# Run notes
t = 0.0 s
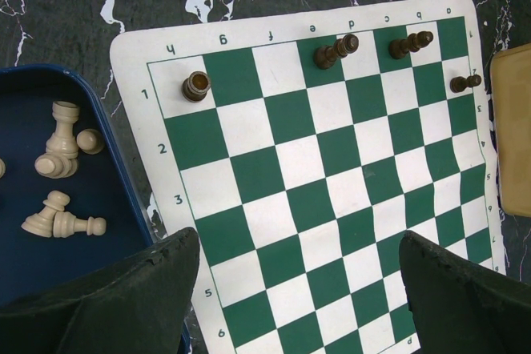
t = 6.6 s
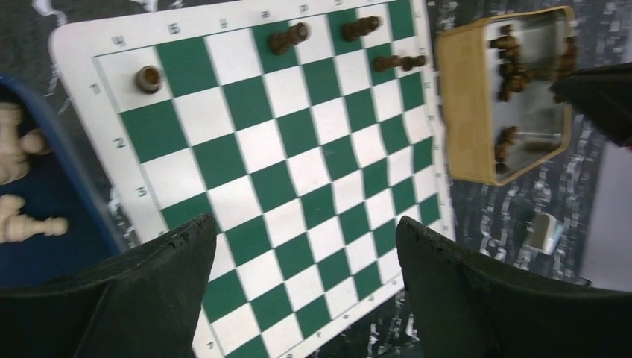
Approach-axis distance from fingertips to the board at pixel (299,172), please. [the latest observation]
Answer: around 11.4 cm
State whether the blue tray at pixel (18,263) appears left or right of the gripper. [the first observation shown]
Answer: left
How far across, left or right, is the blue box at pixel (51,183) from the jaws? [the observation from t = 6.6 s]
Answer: left: 16.4 cm
